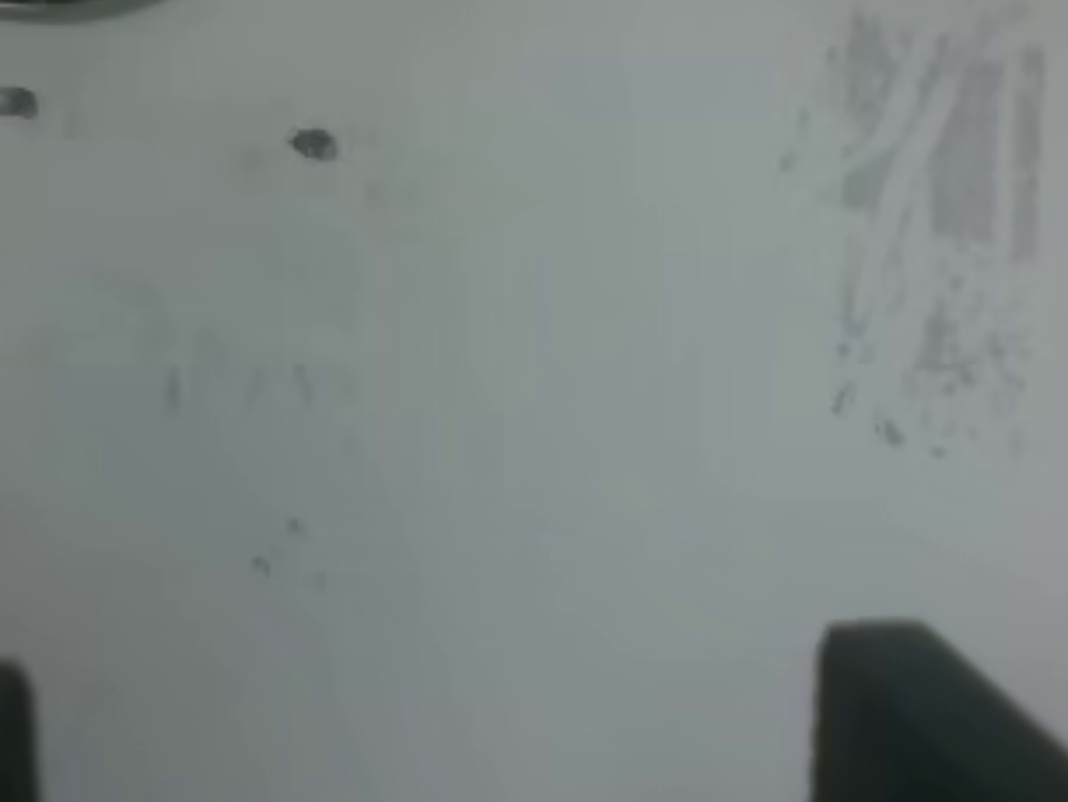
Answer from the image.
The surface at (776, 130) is 0.0 centimetres above the tabletop.
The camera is 35.0 centimetres above the tabletop.
